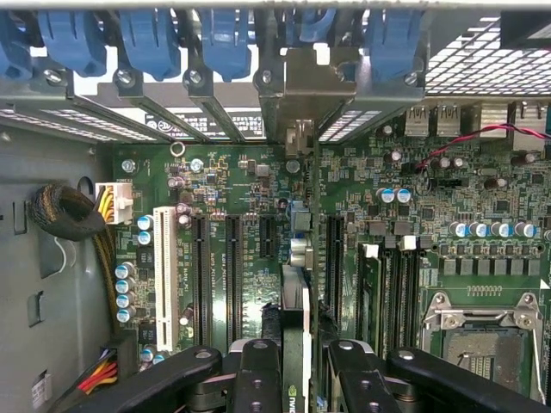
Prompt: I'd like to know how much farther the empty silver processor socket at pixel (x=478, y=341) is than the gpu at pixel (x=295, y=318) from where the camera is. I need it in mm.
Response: about 80 millimetres

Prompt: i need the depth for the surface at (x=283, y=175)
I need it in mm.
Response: about 206 millimetres

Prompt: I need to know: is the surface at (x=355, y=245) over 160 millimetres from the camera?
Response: yep

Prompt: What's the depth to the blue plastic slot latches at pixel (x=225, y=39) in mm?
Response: about 80 millimetres

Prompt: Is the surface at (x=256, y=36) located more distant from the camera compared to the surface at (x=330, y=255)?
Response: nope

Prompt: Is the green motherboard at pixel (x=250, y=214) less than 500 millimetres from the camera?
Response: yep

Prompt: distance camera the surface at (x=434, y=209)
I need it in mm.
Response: about 207 millimetres

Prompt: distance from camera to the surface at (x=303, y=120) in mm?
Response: about 131 millimetres

